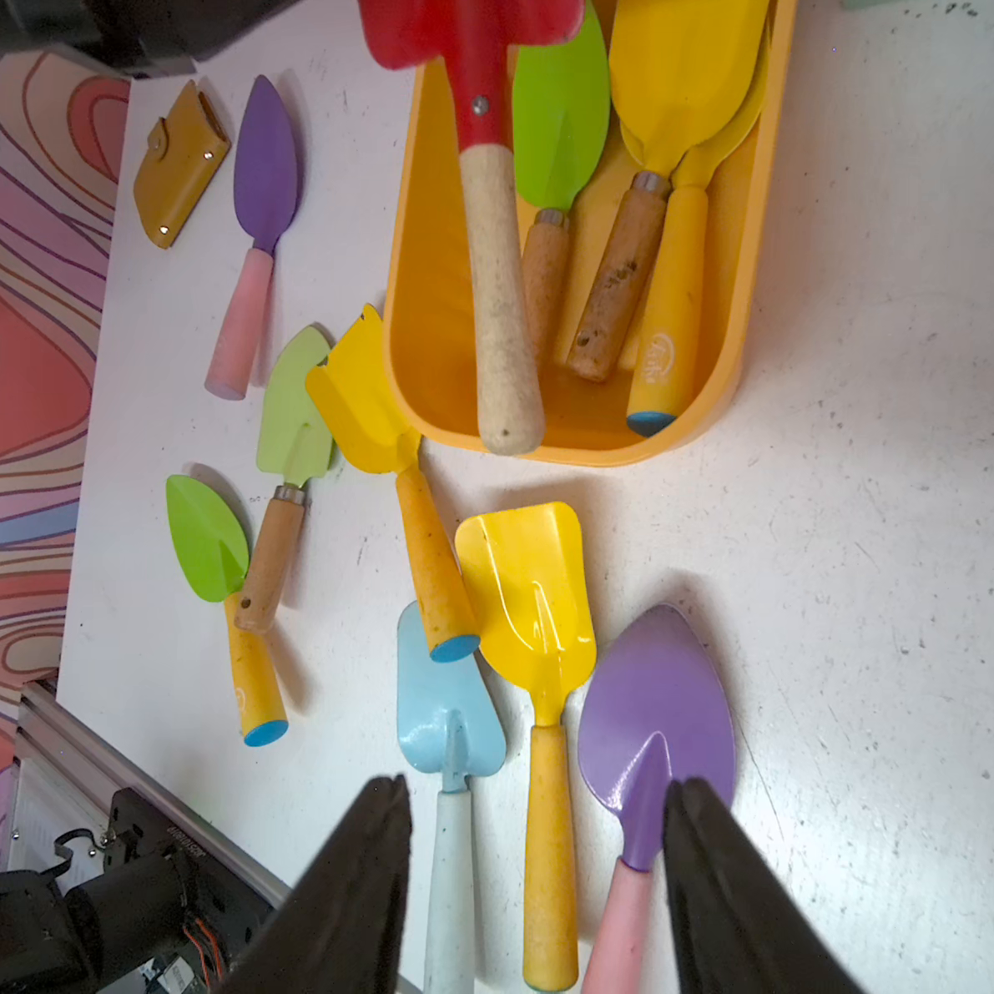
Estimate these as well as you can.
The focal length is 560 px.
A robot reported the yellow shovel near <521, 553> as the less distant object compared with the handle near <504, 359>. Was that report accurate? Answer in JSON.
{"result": "no"}
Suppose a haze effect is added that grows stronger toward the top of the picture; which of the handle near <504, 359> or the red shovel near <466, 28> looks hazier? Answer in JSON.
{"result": "the red shovel"}
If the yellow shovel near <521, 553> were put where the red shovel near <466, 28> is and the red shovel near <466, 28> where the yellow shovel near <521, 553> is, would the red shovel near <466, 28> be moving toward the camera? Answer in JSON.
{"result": "no"}
